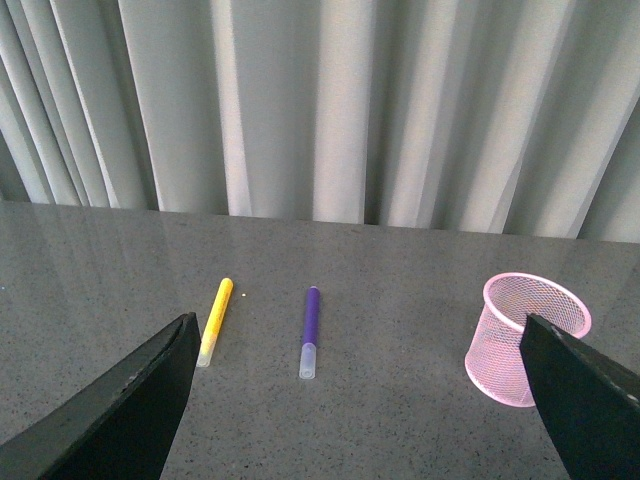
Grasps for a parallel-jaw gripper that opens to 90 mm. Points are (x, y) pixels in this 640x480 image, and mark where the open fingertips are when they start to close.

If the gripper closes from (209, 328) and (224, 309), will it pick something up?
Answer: No

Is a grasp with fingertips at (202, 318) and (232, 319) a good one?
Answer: Yes

